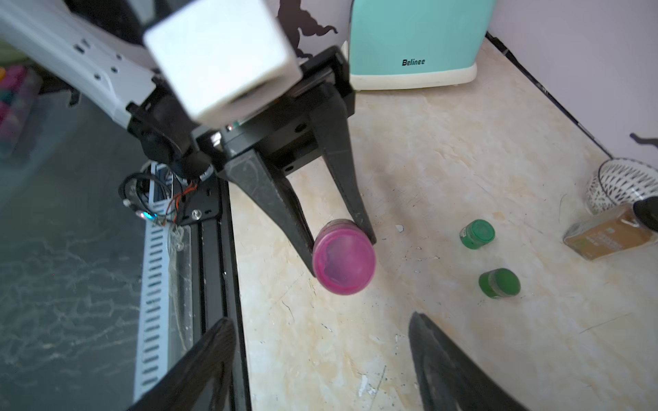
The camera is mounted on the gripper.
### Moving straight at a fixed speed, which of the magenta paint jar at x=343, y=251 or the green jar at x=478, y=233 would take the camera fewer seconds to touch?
The magenta paint jar

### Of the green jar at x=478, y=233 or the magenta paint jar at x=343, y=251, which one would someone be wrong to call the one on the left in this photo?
The green jar

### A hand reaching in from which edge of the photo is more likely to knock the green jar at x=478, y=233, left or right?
Right

